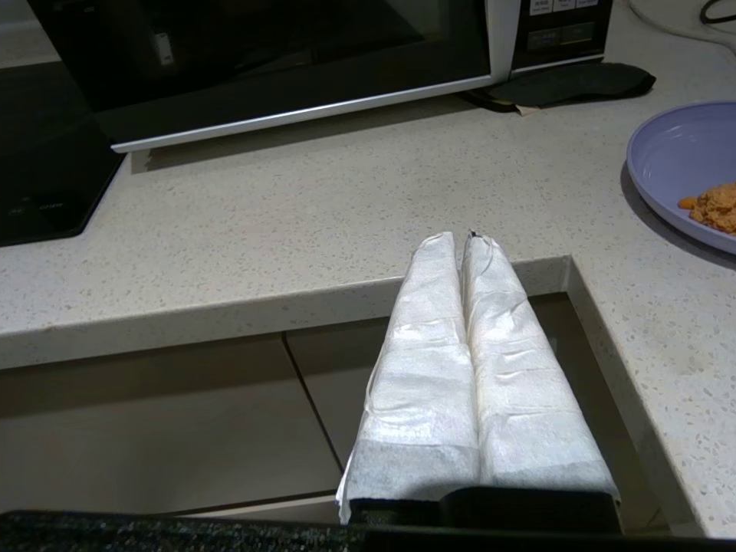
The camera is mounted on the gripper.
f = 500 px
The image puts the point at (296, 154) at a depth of 48.4 cm.
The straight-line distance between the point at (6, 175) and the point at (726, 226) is 64.9 cm.
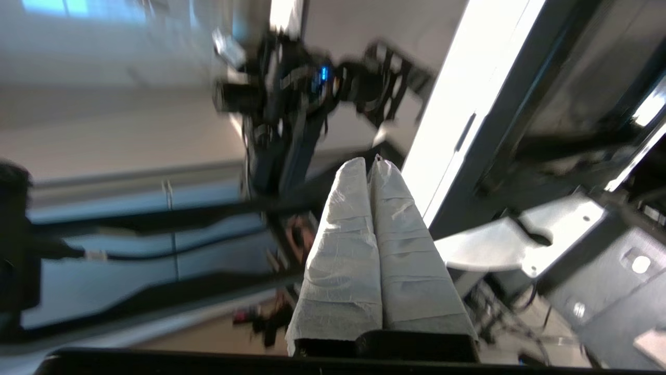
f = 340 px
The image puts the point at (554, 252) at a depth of 40.9 cm.
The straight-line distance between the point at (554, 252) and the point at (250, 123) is 44.8 cm.
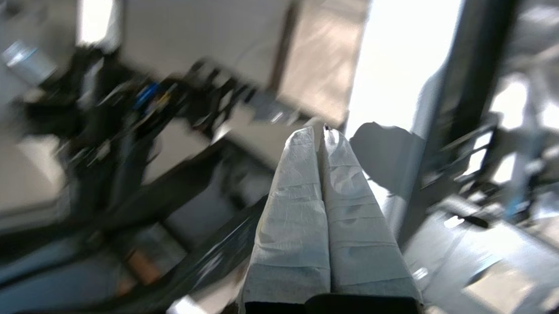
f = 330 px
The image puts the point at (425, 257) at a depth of 43.1 cm.
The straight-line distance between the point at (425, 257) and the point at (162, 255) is 34.1 cm.
